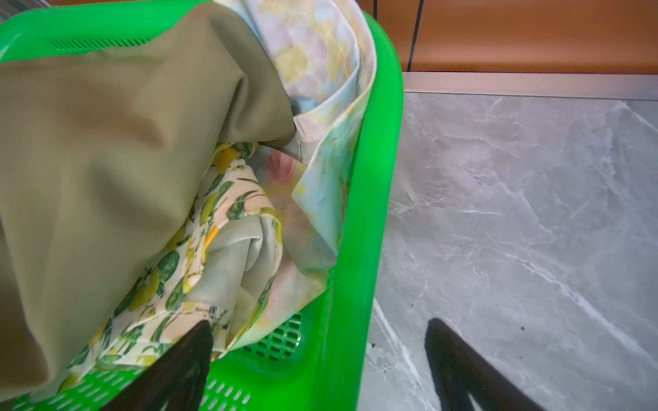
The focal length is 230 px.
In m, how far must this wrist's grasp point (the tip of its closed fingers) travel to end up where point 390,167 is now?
0.071

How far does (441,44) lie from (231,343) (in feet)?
0.881

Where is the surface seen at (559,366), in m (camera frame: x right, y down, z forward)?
(0.152, 0.098, 0.147)

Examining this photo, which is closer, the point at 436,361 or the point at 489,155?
the point at 436,361

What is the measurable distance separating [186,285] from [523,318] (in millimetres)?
212

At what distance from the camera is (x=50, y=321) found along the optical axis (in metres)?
0.095

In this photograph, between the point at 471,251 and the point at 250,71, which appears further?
the point at 471,251

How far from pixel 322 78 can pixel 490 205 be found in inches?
6.01

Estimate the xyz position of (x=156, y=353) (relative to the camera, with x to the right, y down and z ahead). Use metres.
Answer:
(-0.090, 0.078, 0.126)

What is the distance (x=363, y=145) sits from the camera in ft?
0.345

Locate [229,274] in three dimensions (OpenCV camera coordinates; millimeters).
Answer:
(-46, 34, 117)

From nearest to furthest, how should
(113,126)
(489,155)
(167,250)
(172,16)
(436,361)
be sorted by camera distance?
1. (436,361)
2. (113,126)
3. (167,250)
4. (172,16)
5. (489,155)

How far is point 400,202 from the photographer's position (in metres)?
0.191

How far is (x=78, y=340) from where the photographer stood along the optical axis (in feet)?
0.343

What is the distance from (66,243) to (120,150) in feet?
0.141

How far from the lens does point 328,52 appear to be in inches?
4.98

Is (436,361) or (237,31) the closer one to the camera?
(436,361)

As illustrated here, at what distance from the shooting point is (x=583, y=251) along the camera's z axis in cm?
15.7

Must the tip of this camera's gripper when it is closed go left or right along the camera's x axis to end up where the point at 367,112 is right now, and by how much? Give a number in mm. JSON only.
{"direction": "right", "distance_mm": 21}

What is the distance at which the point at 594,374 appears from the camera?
143 millimetres

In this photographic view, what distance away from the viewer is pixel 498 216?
0.173 metres

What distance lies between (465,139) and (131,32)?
0.897 ft

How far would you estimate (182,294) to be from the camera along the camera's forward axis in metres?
0.117

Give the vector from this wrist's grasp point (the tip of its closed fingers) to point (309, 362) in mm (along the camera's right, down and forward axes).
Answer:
(-9, 60, 73)

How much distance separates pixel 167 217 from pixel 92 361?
0.296 ft

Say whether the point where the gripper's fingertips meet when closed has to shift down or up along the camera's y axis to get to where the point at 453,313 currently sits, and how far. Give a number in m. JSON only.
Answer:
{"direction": "down", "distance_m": 0.025}

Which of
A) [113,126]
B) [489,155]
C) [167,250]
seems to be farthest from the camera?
[489,155]
